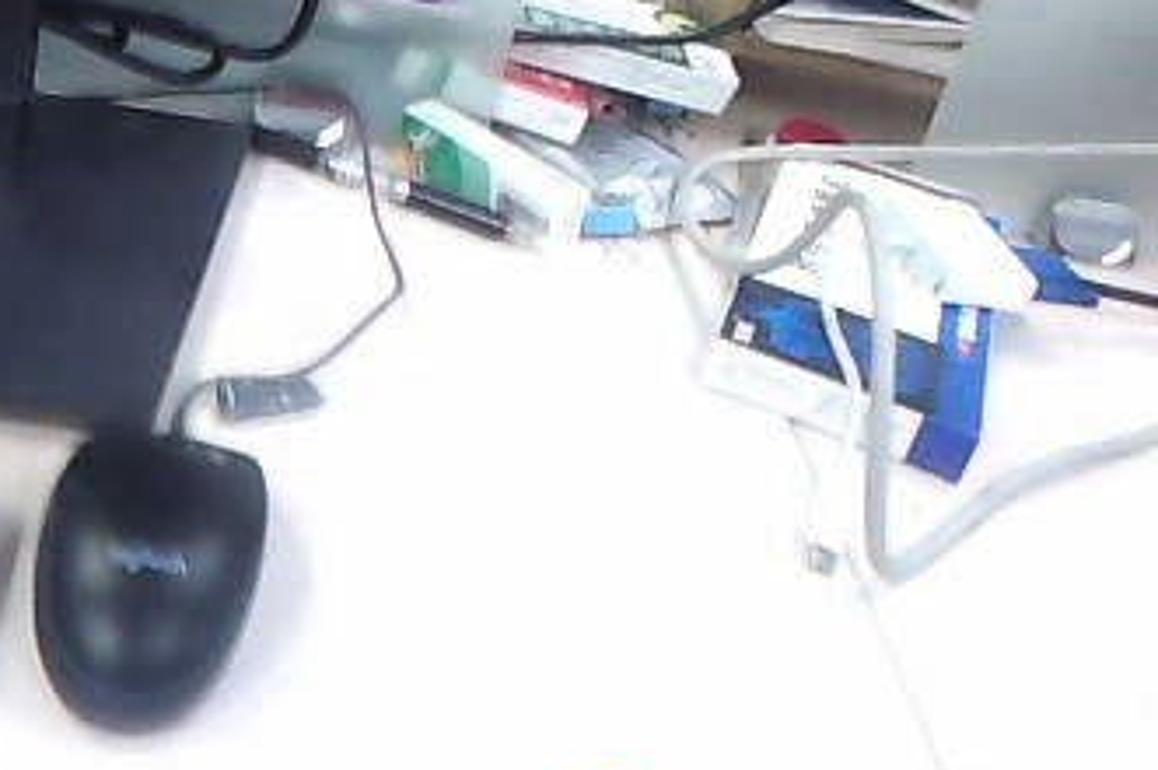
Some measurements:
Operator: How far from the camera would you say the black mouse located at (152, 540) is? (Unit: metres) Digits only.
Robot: 0.424
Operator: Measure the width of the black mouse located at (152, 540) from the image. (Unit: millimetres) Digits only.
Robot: 57
